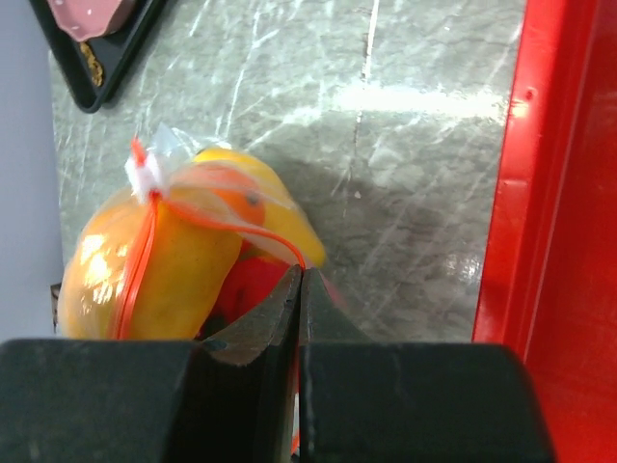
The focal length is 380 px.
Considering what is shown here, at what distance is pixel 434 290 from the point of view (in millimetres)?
262

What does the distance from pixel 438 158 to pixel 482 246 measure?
0.206 ft

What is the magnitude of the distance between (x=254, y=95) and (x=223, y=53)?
0.053 meters

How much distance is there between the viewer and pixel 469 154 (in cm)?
23.4

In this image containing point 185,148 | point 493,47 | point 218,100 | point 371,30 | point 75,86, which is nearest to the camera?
point 493,47

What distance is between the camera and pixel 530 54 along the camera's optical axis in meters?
0.142

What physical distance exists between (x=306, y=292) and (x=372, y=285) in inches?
7.18

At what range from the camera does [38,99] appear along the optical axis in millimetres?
555

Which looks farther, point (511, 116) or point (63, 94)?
point (63, 94)

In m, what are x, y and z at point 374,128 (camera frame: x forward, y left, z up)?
(0.267, -0.041, 0.071)

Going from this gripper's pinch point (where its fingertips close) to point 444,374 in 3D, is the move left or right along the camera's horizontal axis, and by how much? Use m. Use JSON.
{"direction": "right", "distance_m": 0.016}

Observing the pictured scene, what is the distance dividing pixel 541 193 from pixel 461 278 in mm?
100

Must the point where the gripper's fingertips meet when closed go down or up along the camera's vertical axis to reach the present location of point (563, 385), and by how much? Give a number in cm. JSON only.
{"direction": "down", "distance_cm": 7.3}

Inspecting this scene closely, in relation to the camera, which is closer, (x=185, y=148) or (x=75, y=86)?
(x=185, y=148)

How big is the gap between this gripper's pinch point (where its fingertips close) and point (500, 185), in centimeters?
9.0

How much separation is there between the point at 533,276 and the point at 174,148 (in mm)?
345

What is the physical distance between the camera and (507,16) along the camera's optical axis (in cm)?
21.0

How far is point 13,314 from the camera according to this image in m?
0.613

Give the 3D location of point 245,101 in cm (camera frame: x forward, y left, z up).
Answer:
(33.1, 6.2, 11.2)

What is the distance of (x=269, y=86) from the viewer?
31.3cm

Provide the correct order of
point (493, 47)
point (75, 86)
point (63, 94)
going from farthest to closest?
1. point (63, 94)
2. point (75, 86)
3. point (493, 47)

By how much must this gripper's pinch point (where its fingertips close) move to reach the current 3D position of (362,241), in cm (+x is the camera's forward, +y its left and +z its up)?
(13.8, -4.0, 0.9)

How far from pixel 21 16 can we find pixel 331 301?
66.3 cm

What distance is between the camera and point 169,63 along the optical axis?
380mm

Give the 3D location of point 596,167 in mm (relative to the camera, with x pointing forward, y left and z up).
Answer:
(195, -146, 32)

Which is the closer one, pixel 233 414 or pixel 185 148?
pixel 233 414

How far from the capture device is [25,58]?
1.748 ft
